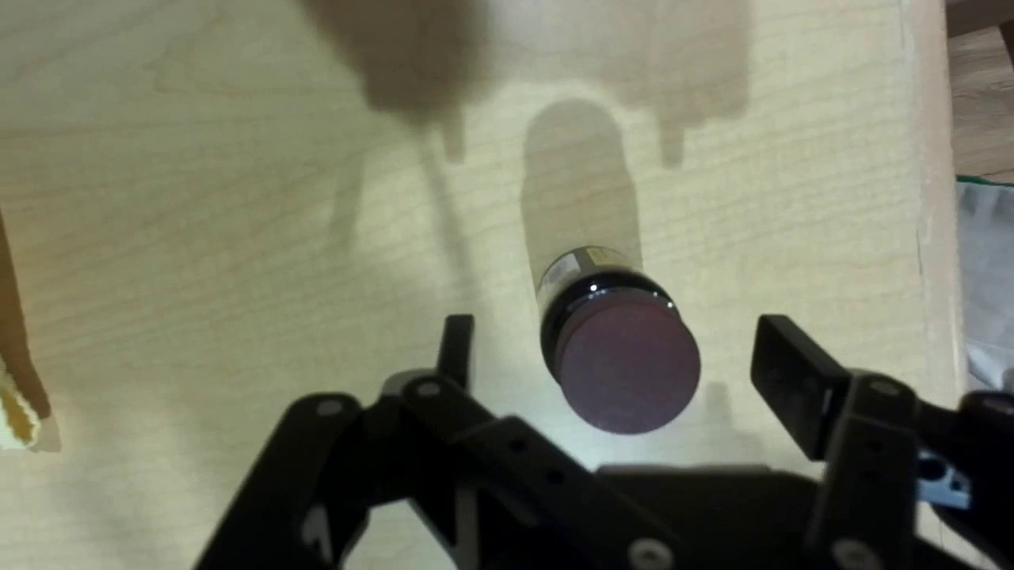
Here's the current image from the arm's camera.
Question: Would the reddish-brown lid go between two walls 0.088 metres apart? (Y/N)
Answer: Y

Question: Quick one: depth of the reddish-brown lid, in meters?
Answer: 0.161

